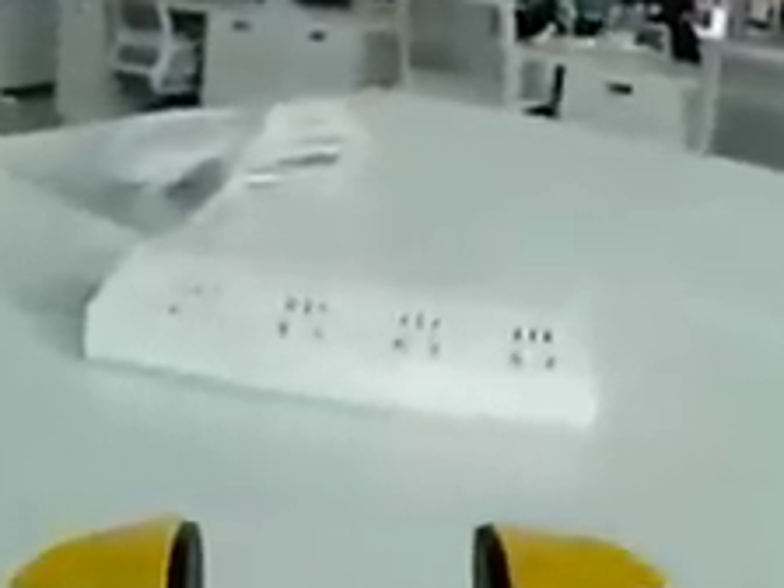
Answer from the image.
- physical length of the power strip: 203 millimeters
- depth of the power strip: 290 millimeters
